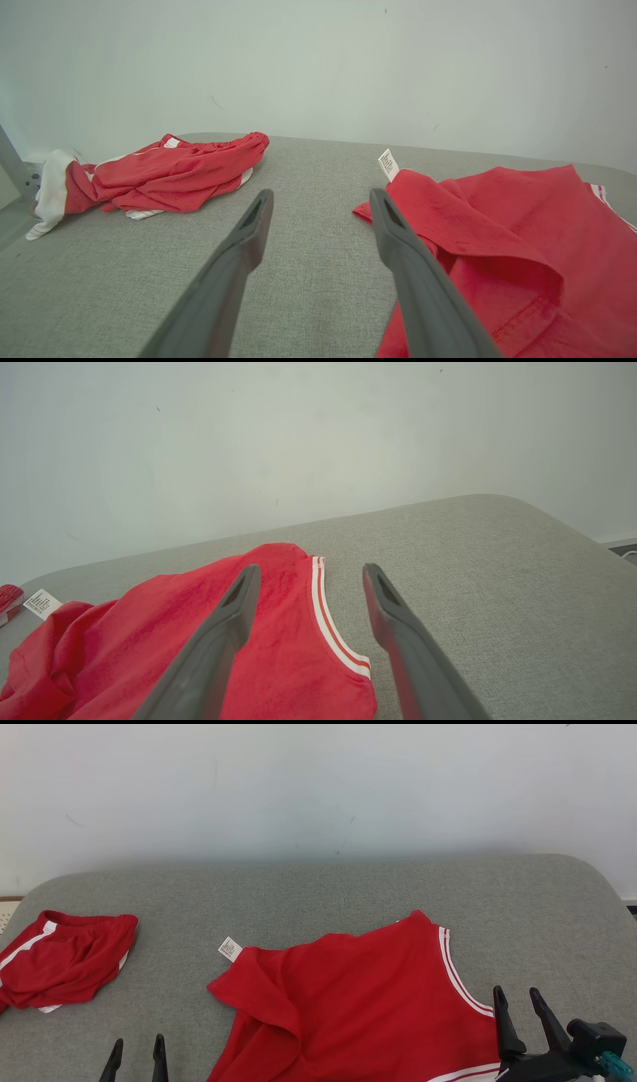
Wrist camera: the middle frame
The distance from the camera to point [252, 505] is 23.2 inches.
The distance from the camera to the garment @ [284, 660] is 8.3 inches.
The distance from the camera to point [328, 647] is 8.5 inches.
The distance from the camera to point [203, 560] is 15.4 inches.
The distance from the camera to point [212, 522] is 24.1 inches.
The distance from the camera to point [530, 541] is 11.8 inches.
